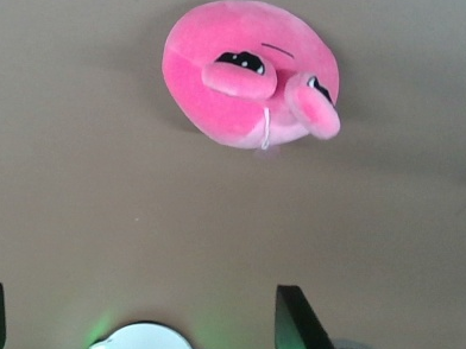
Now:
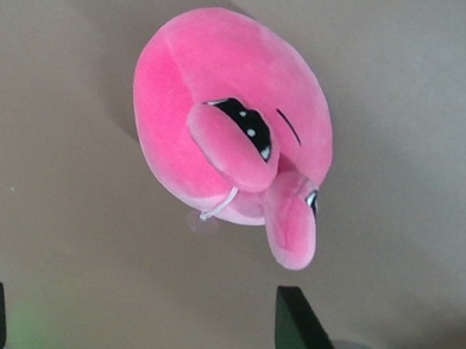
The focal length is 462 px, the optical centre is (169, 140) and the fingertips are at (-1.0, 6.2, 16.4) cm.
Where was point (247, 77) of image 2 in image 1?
[230, 35]
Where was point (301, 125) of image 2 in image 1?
[286, 44]
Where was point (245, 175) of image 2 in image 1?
[251, 88]
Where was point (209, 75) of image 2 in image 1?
[206, 50]
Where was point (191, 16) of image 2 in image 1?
[179, 23]
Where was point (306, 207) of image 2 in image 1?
[309, 88]
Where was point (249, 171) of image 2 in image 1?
[252, 85]
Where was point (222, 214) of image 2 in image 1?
[273, 135]
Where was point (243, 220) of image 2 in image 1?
[290, 132]
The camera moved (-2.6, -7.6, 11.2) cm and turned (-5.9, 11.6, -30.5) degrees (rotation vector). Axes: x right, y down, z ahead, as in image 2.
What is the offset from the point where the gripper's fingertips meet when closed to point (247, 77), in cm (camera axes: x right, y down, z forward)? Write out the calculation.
Match in image 1: (230, 35)
Lens distortion: small
Corrected for the turn = (230, 35) rotated by (5.9, -11.6, 30.5) degrees = (198, 10)
Shift in y = 10 - 77 = -67 px
Pixels from centre = 10 - 140 = -130 px
Depth = (focal length * move down - pixels from centre * move ahead) / shift = (462 * (-7.6) - (-130) * 11.2) / (-67) = (-3511.2 - (-1456)) / (-67) = -2055.2 / (-67) = 30.7 cm
Right of the camera = (x - centre x) * depth / focal length = (247 - 169) * 30.7 / 462 = 5.2 cm
Down from the camera = (y - centre y) * depth / focal length = (77 - 140) * 30.7 / 462 = -4.2 cm
From the fingertips = (right, down, depth) - fingertips = (5.2, -4.2, 30.7) - (-1.0, 6.2, 16.4) = (6.2, -10.4, 14.3) cm
Would the fingertips close on that exact spot? no
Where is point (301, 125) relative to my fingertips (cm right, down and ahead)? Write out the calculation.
Match in image 1: (286, 44)
Lens distortion: small
Corrected for the turn = (286, 44) rotated by (5.9, -11.6, 30.5) degrees = (239, 48)
Shift in y = 48 - 125 = -77 px
Pixels from centre = 48 - 140 = -92 px
Depth = (focal length * move down - pixels from centre * move ahead) / shift = (462 * (-7.6) - (-92) * 11.2) / (-77) = (-3511.2 - (-1030.4)) / (-77) = -2480.8 / (-77) = 32.2 cm
Right of the camera = (x - centre x) * depth / focal length = (301 - 169) * 32.2 / 462 = 9.2 cm
Down from the camera = (y - centre y) * depth / focal length = (125 - 140) * 32.2 / 462 = -1.0 cm
From the fingertips = (right, down, depth) - fingertips = (9.2, -1.0, 32.2) - (-1.0, 6.2, 16.4) = (10.2, -7.2, 15.8) cm
Would the fingertips close on that exact spot? no
